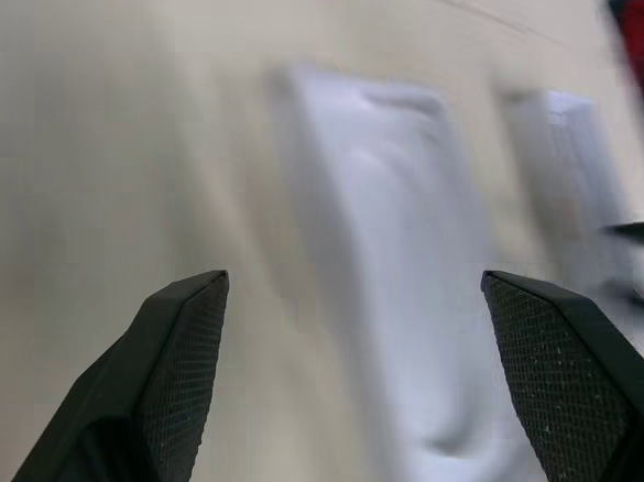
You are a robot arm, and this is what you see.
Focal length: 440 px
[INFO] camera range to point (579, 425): 66 mm
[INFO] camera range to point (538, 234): 312 mm
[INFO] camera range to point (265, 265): 158 mm
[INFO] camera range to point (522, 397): 85 mm
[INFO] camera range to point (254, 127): 170 mm
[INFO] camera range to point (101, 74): 135 mm
